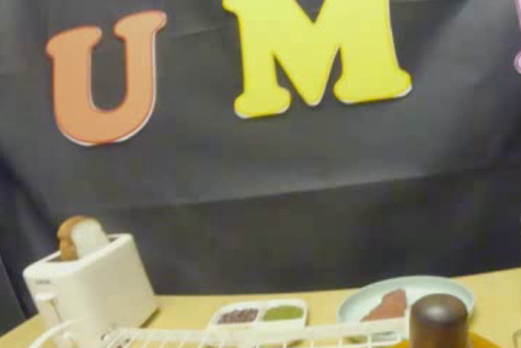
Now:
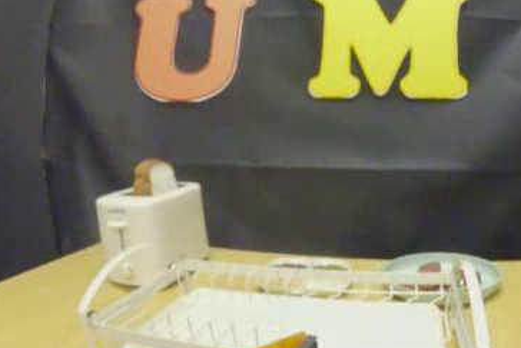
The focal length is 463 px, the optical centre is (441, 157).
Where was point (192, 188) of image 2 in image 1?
[123, 241]
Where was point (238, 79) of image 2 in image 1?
[160, 109]
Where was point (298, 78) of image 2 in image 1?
[223, 98]
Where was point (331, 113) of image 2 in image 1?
[265, 133]
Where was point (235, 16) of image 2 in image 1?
[147, 40]
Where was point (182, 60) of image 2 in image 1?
[100, 97]
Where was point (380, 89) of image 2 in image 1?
[313, 98]
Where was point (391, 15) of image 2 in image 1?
[313, 13]
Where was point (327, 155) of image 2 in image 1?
[267, 179]
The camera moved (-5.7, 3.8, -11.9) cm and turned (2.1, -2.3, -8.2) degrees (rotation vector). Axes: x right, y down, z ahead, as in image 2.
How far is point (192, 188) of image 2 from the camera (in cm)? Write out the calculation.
Match in image 1: (123, 241)
Lens distortion: too large to triangulate
Depth ≈ 73.0 cm
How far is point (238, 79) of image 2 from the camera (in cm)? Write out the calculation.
Match in image 1: (160, 109)
Lens distortion: too large to triangulate
Depth ≈ 90.8 cm
